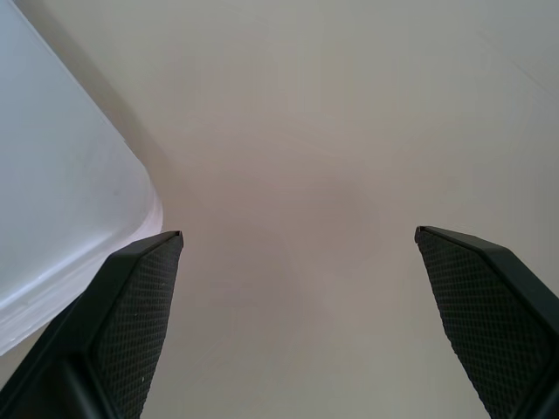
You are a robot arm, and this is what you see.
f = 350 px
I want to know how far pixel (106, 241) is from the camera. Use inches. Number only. 4.8
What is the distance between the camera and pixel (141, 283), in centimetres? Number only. 7.1
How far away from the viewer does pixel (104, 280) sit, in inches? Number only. 2.6
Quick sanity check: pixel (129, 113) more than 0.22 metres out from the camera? Nope.
